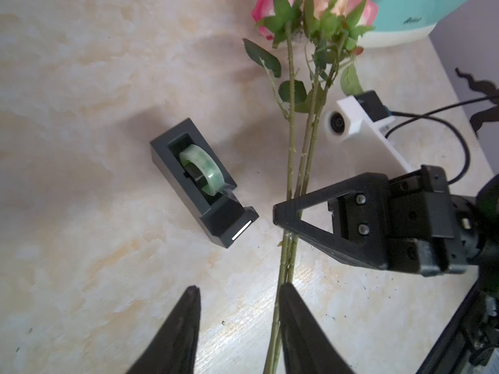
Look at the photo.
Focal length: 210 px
Going 5 cm along the direction the fingers point: short of the tape still?

Yes

how far to strafe and how far to raise or lower to aim at the tape
In centimetres, please.

Left: 3.0 cm / up: 1.6 cm

